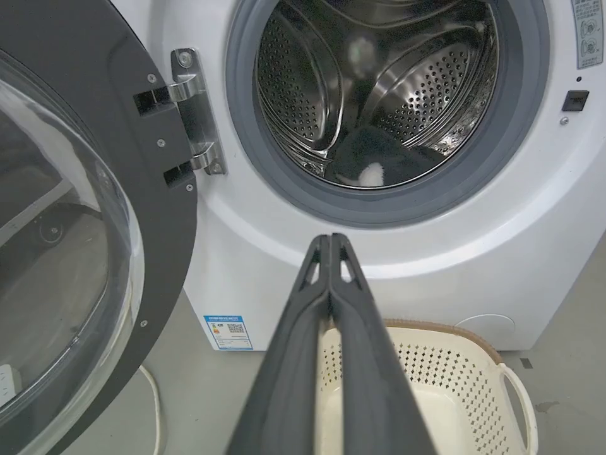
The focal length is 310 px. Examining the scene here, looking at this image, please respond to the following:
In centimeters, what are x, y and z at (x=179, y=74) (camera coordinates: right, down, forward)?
(-12.9, -16.0, 32.7)

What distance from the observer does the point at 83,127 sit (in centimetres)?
24.8

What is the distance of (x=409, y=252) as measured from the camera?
444 millimetres

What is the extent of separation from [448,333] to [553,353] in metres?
0.291

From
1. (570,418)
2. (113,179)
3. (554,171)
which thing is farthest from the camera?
(570,418)

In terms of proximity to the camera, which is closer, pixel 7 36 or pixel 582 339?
pixel 7 36

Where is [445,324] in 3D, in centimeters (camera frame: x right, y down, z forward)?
(24.1, 16.6, 50.8)

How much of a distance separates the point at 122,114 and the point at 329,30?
48.9 cm

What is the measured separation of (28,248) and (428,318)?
514 mm

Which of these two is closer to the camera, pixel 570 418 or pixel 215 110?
pixel 215 110

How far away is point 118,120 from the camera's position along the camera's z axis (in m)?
0.267

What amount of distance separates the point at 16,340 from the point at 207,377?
0.394 metres

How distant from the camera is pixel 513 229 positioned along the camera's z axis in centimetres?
38.5

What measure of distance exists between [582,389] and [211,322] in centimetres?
67.9

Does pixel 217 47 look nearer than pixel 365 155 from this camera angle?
Yes

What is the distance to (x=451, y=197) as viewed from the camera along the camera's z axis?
1.258 ft

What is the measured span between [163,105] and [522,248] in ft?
1.537

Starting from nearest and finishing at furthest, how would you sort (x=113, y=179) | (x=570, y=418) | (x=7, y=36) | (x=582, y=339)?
(x=7, y=36) → (x=113, y=179) → (x=570, y=418) → (x=582, y=339)

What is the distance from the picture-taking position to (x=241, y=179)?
40.5 cm

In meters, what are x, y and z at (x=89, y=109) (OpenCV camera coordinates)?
(-0.167, -0.093, 0.248)

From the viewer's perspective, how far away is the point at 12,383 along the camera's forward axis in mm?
279

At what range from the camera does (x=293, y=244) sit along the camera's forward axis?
45.9cm

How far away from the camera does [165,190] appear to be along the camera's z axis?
1.057 feet
